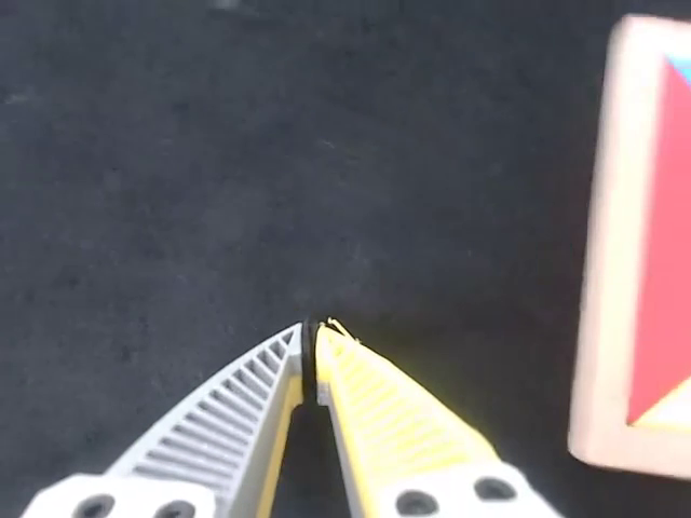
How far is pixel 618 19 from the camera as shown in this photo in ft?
0.46

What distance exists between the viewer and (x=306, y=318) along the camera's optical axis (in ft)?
0.44

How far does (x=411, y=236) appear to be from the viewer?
135 mm

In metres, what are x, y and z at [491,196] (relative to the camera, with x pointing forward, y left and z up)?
(0.136, -0.044, 0.016)

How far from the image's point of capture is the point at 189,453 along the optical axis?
0.08m

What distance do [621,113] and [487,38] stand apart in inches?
1.63

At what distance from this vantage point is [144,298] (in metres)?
0.13

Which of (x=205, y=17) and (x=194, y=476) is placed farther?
(x=205, y=17)

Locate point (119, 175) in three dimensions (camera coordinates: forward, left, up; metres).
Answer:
(0.136, 0.059, 0.021)

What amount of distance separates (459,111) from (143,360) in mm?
110

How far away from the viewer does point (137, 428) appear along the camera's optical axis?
132 millimetres

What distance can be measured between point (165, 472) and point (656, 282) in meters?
0.12

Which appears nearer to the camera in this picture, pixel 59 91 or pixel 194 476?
pixel 194 476

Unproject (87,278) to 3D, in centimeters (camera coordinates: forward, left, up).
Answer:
(13.4, 6.7, -0.7)

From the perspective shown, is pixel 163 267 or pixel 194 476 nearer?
pixel 194 476

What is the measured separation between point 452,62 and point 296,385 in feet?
0.32

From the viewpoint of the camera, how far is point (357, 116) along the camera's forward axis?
137 mm

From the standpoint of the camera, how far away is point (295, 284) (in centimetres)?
13.4

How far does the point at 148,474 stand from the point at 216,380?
0.03 m

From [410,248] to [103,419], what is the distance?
0.10 metres

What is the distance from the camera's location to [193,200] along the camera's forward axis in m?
0.14
